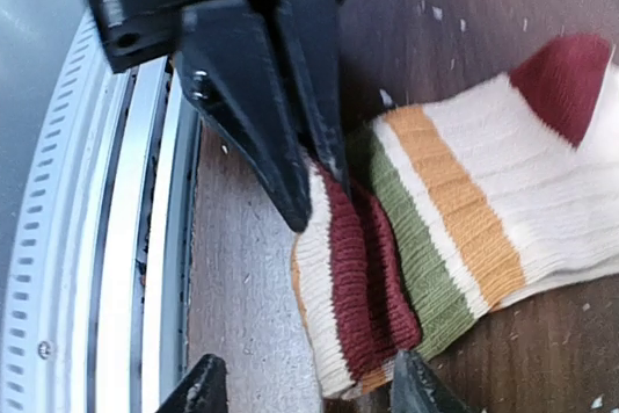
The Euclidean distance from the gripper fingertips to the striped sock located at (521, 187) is 3.7 inches.
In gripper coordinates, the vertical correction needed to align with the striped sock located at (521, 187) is 1.1 inches up.
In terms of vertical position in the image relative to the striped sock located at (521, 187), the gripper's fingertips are further down.
